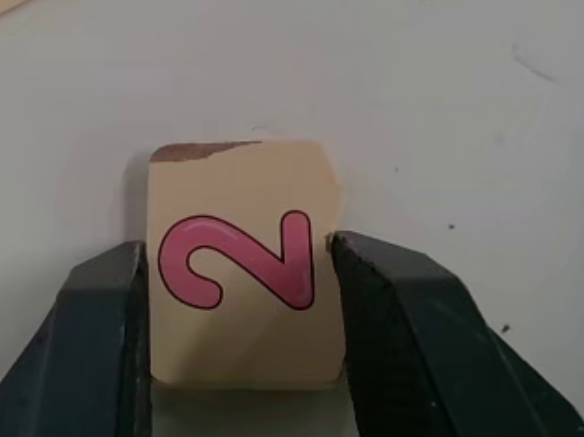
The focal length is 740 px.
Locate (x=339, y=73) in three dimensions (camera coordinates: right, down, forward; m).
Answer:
(0.007, -0.024, 0.122)

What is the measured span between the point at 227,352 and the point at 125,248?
1.9 cm

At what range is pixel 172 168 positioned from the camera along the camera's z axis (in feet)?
0.34

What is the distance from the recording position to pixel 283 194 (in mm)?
103

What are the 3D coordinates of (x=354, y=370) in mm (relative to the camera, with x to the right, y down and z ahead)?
(7, 19, 95)

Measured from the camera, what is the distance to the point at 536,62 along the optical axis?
0.13 meters

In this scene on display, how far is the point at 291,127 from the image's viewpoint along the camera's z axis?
11.7cm

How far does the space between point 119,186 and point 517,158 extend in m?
0.06

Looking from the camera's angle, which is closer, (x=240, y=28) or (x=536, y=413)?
(x=536, y=413)

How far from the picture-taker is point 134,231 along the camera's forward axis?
0.10 metres

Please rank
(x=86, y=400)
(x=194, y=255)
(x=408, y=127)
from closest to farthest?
(x=86, y=400), (x=194, y=255), (x=408, y=127)

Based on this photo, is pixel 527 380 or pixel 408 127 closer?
pixel 527 380

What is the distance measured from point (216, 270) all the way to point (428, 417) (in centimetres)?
3.7

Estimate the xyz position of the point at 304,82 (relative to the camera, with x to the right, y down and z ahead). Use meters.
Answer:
(0.002, -0.022, 0.120)

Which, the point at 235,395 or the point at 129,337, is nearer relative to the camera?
the point at 129,337

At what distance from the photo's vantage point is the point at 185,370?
9.6 centimetres

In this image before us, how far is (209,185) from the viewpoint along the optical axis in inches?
4.00

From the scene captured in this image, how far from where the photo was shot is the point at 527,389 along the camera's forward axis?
71 millimetres

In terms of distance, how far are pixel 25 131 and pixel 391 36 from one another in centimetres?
6.3

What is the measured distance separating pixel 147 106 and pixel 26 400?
2.36 inches

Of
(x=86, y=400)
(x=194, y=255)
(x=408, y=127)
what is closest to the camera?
(x=86, y=400)

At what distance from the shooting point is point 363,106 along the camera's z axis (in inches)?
4.72
